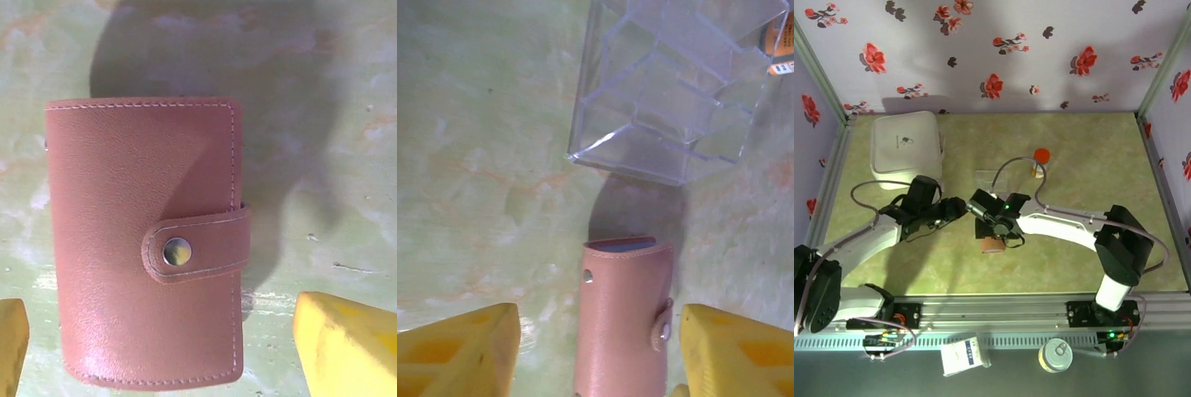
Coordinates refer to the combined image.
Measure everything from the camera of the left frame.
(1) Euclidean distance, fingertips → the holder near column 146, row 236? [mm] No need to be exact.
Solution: 35 millimetres
